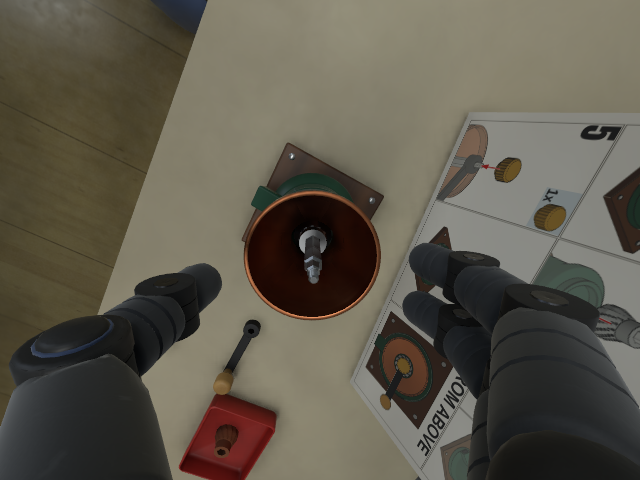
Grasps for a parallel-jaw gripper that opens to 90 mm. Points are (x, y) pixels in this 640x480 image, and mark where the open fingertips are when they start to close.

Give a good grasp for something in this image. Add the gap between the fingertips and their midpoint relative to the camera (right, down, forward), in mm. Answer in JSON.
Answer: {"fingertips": [[208, 360], [251, 371]], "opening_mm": 67, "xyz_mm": [-138, 194, 398]}

